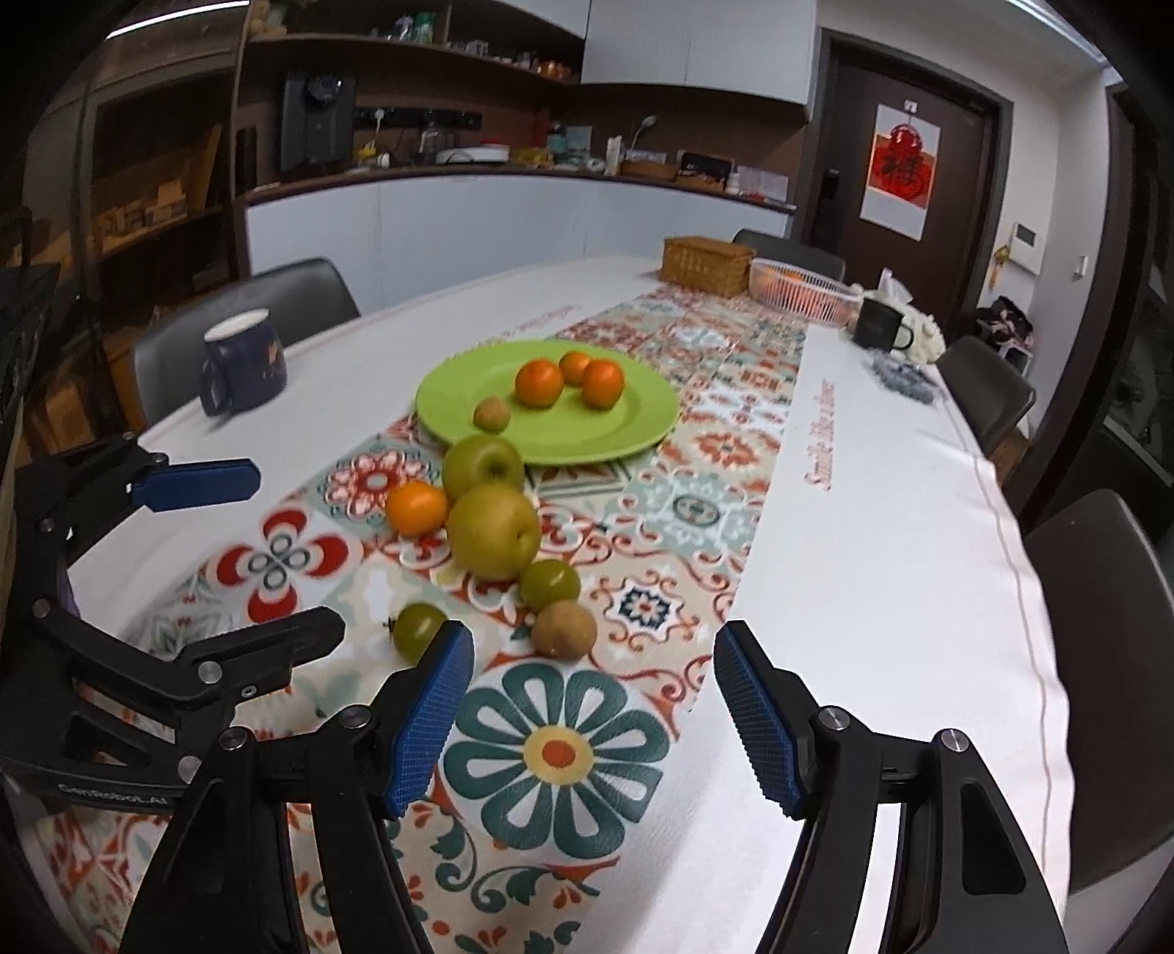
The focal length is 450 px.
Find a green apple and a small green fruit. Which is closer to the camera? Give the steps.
Green apple: pixel (483, 463), depth ~ 25.1 cm
Small green fruit: pixel (551, 584), depth ~ 21.6 cm
Comparison: 21.6 < 25.1
Answer: small green fruit
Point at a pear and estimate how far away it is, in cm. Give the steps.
Location: (492, 533)
Endpoints: (489, 481), (498, 582)
Span in the image = sqrt((498 - 489)**2 + (582 - 481)**2) = 101 px
True span ~ 5.1 cm
Distance = focal length * true span / span in the image = 450 * 5.1 / 101 = 22.7 cm
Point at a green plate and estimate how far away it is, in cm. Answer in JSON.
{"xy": [646, 419], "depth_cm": 36.0}
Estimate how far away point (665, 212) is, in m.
1.684
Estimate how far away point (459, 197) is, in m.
1.160
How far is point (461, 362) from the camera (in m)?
0.409
